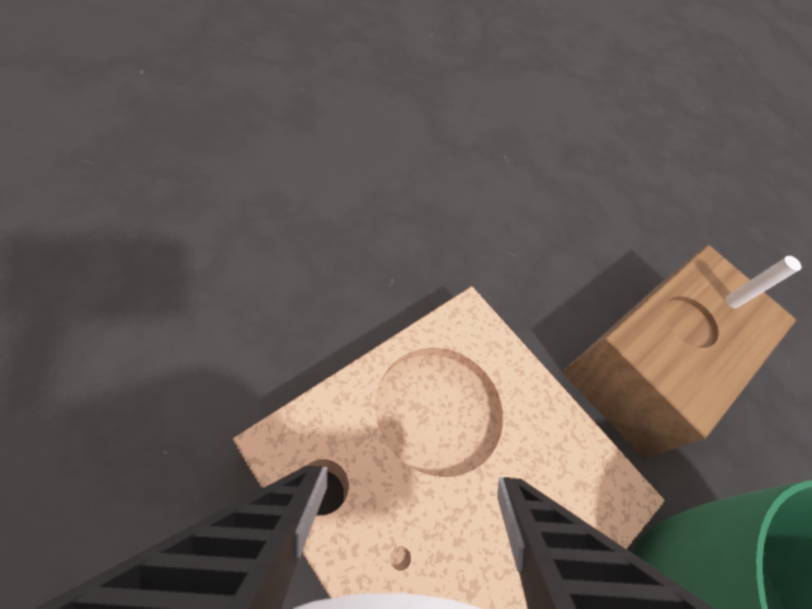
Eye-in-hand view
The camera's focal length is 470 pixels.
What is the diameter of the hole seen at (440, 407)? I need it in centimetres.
5.0cm

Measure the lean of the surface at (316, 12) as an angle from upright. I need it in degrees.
90 deg

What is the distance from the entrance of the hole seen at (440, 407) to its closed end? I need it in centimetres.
0.7cm

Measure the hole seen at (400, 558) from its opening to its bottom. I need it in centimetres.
0.4cm

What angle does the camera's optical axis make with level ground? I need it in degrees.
58 deg

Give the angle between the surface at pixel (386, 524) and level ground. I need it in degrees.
0 deg

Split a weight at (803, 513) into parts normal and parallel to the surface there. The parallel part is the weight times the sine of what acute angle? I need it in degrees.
88 deg

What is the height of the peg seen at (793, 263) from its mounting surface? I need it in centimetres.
3.1cm

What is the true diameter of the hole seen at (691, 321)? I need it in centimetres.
2.5cm

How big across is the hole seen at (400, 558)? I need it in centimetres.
0.7cm

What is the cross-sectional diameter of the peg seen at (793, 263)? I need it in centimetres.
0.7cm

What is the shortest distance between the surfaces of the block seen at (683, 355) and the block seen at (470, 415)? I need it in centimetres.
2.0cm

